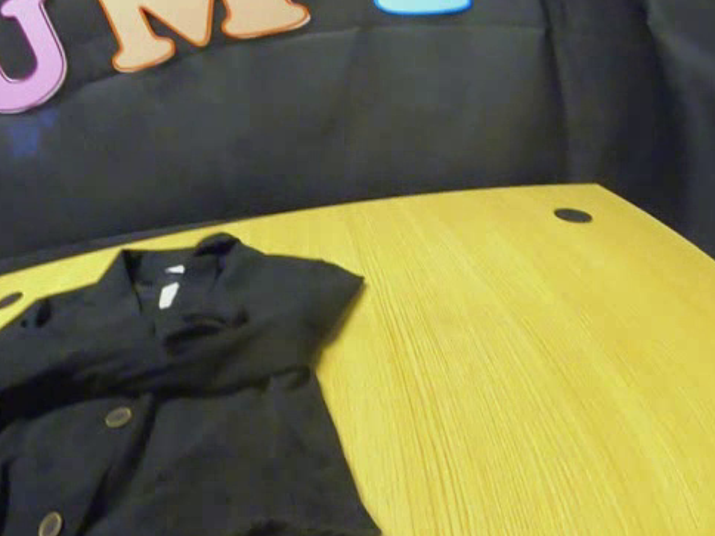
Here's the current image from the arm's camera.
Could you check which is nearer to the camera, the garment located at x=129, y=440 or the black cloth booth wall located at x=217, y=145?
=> the garment
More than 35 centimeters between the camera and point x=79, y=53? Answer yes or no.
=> yes
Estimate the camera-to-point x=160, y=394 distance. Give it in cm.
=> roughly 33.0 centimeters
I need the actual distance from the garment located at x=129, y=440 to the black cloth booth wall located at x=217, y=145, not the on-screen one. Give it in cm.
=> roughly 67.4 centimeters
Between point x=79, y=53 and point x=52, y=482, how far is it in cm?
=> roughly 86.1 centimeters
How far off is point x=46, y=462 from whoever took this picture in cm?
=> roughly 26.6 centimeters
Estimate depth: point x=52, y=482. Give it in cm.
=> roughly 24.8 centimeters
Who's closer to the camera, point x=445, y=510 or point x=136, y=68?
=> point x=445, y=510
